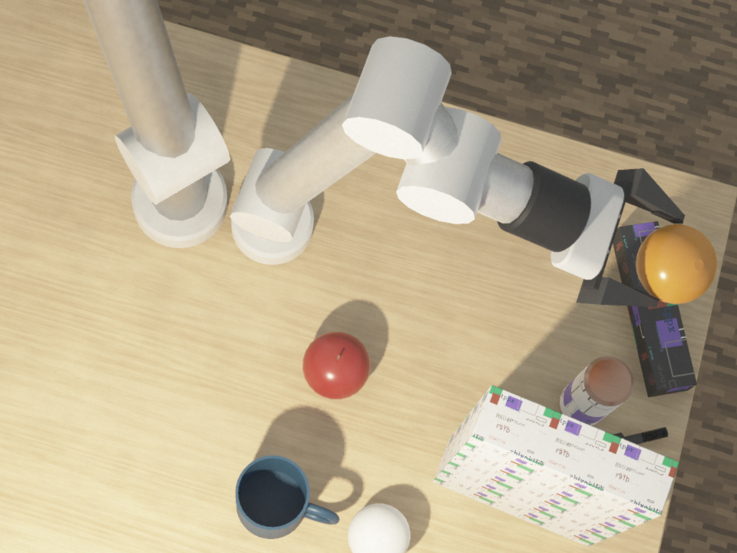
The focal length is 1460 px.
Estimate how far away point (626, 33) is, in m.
2.773
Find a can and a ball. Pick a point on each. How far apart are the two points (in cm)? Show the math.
Can: pixel (597, 390), depth ≈ 151.4 cm
Ball: pixel (378, 530), depth ≈ 152.4 cm
Difference in the image plane ≈ 27.0 cm
Depth difference = 152.4 - 151.4 = 1.0 cm
Straight-line distance = √(difference in the image plane² + depth difference²) = √(27.0² + 1.0²) = 27.0 cm
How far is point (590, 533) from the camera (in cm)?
152.6
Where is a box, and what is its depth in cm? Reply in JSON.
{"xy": [553, 469], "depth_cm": 132.0}
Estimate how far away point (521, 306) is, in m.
1.672
